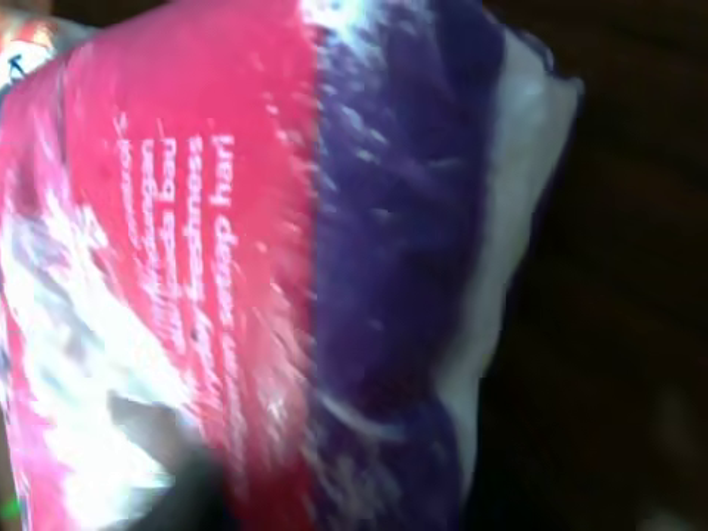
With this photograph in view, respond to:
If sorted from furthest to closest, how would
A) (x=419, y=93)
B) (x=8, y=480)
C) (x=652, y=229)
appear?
1. (x=8, y=480)
2. (x=652, y=229)
3. (x=419, y=93)

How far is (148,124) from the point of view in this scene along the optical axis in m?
0.061

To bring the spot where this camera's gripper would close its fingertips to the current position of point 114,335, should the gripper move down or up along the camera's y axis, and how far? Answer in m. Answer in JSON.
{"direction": "up", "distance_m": 0.024}

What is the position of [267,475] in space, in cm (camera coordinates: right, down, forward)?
(-1.1, 2.8, 6.2)

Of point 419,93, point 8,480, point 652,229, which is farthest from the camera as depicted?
point 8,480

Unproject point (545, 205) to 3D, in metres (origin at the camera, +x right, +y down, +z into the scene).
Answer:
(0.031, -0.010, 0.082)

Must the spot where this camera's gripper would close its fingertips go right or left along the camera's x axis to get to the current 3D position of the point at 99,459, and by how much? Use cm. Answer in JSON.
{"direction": "left", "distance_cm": 3.5}

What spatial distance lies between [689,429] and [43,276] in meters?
0.106

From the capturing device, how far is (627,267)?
0.253 ft

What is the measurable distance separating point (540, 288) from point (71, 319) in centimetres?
8.0

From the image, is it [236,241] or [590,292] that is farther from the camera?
[590,292]

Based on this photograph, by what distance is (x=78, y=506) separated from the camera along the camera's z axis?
0.083 meters

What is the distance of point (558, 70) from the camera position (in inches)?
3.02

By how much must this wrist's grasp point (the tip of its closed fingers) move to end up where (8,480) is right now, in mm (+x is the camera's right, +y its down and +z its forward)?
(-239, 120, 225)

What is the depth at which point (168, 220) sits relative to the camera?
62mm

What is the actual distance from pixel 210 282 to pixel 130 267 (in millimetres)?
15

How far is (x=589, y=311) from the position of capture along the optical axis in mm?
81

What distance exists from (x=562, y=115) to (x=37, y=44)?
0.124 m

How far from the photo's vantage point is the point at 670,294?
0.075 m

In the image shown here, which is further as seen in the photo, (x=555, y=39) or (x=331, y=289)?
(x=555, y=39)

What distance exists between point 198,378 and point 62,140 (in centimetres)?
4.3

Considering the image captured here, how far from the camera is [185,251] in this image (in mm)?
61

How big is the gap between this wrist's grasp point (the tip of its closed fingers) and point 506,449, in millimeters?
38

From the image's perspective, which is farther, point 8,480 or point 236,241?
point 8,480

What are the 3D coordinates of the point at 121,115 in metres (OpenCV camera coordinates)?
(-0.032, -0.021, 0.063)

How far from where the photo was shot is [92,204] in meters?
0.068
